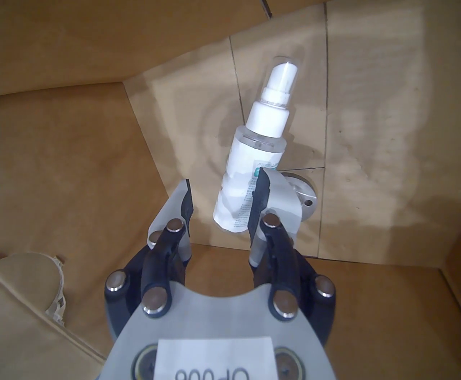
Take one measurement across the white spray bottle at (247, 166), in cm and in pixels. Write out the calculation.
Actual size: about 12.7 cm
Edge pixels: (220, 226), (295, 64)
Size in the image = sqrt((295 - 220)^2 + (226 - 64)^2) = 179 px
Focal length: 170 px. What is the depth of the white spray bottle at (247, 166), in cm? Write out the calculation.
Distance = focal length * actual size / size in the image = 170 * 12.7 / 179 = 12.1 cm
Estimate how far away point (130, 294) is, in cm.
6.2
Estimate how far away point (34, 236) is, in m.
0.11
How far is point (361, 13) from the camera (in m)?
0.08
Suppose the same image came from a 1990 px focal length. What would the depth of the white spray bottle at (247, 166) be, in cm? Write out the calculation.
Distance = focal length * actual size / size in the image = 1990 * 12.7 / 179 = 141.2 cm
